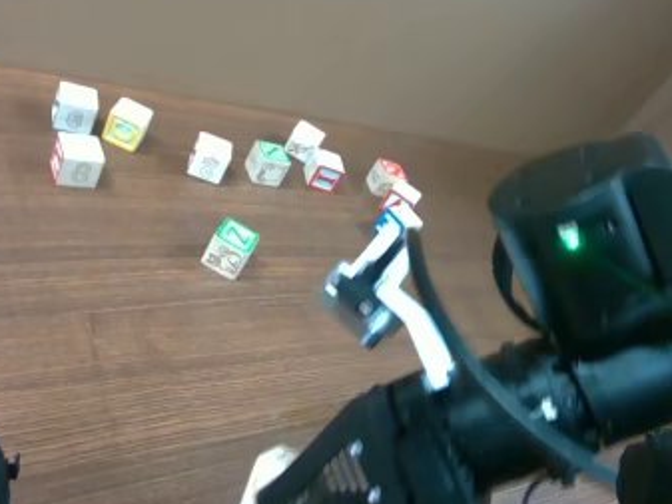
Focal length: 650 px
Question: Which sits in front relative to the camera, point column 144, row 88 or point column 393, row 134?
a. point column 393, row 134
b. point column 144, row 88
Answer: b

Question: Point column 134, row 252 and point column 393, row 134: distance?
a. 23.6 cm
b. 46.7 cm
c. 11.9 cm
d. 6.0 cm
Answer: b

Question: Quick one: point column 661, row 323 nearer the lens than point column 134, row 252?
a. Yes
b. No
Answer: a

